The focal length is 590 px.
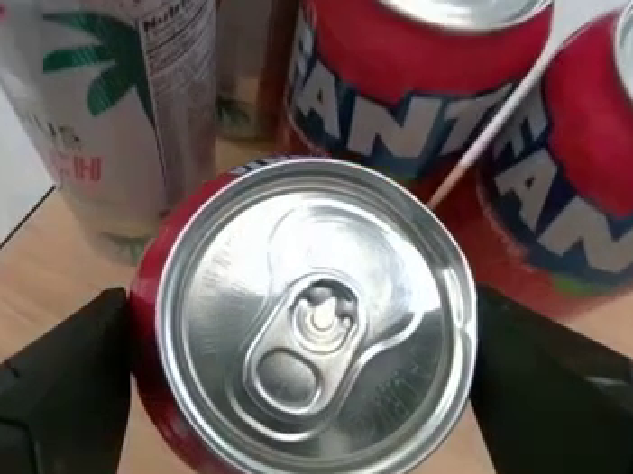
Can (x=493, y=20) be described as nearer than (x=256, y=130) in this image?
Yes

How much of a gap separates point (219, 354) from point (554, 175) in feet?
0.336

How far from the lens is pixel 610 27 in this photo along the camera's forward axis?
0.479 ft

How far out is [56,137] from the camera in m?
0.139

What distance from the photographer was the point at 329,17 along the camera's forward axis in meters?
0.147

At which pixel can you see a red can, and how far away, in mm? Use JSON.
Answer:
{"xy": [300, 325], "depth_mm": 101}

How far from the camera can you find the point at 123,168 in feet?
0.502

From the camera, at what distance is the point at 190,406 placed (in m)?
0.091

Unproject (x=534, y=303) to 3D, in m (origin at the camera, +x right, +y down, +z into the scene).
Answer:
(0.072, 0.022, 0.206)

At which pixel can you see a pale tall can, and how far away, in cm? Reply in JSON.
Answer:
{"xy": [92, 51], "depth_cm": 10.9}

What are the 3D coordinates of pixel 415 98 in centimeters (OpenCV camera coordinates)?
(2.4, -3.5, 15.1)

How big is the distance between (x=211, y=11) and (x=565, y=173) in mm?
95

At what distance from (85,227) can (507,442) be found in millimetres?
164

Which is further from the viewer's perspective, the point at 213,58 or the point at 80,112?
the point at 213,58

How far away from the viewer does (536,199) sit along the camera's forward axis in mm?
165

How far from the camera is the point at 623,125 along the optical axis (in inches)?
5.45

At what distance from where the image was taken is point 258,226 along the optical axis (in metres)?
0.103

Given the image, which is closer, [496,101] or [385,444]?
[385,444]
